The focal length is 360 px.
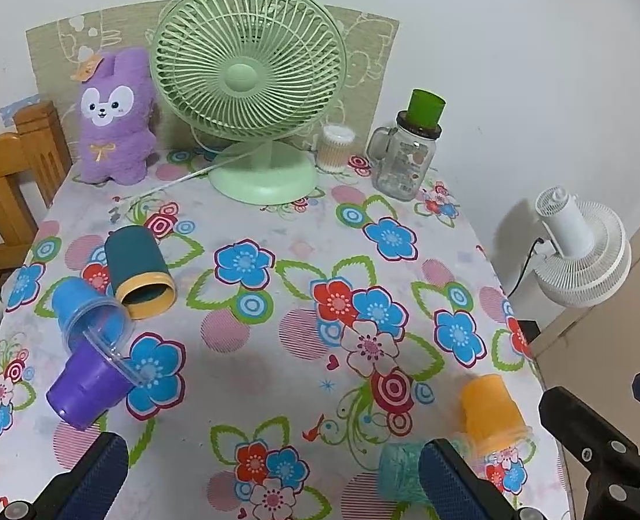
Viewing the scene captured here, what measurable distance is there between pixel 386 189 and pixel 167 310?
1.312 feet

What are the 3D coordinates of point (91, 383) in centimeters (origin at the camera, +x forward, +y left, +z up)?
(24.6, 19.5, -9.9)

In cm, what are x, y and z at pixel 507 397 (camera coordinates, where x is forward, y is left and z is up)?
(32.3, -20.6, -13.3)

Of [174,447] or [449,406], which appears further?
[449,406]

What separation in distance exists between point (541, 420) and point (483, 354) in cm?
32.4

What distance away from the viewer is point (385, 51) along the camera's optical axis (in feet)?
1.757

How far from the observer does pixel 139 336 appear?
344 millimetres

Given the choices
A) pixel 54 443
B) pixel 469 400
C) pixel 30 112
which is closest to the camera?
pixel 54 443

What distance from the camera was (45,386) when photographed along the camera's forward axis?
27.7 centimetres

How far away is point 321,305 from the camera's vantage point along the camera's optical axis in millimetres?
418

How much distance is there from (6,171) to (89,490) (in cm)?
70.4

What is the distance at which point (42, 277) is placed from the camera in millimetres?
368

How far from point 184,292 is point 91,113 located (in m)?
0.331

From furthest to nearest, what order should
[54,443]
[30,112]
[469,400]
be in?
[30,112] > [469,400] > [54,443]

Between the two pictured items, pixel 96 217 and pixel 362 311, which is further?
pixel 96 217

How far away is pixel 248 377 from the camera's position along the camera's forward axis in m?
0.339

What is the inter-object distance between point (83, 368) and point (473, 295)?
1.618 ft

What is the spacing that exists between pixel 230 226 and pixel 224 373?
220 millimetres

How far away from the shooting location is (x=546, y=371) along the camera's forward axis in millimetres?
1299

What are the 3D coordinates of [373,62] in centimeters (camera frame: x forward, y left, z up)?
(55.1, -10.2, 34.7)

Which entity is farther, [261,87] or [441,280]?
[441,280]

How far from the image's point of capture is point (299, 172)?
56.5cm

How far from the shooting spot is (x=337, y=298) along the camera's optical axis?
0.430m
